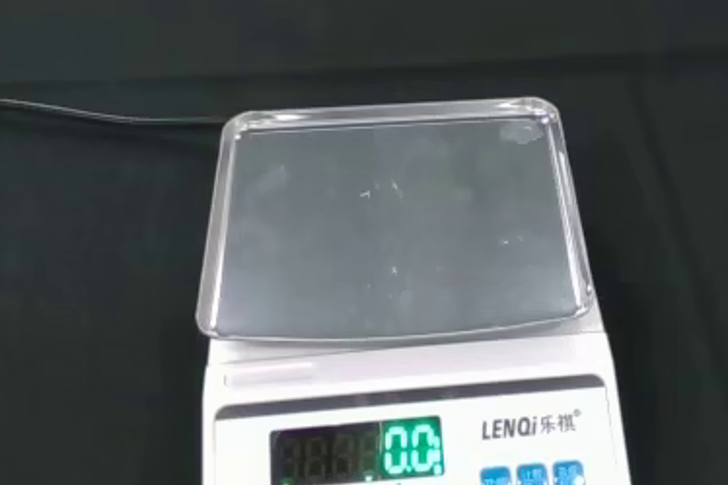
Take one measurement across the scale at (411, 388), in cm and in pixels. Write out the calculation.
Real span ~ 18.3 cm
Opposite edges: (209, 348), (602, 326)
Span in the image = sqrt((602 - 209)**2 + (348 - 326)**2) = 394 px
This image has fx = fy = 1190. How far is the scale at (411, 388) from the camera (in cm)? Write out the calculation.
Depth = focal length * real span / span in the image = 1190 * 18.3 / 394 = 55.3 cm
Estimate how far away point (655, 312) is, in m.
0.635
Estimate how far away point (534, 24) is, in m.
0.833
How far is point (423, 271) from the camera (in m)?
0.571
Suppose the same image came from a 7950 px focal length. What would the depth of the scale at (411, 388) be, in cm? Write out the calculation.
Depth = focal length * real span / span in the image = 7950 * 18.3 / 394 = 369.3 cm
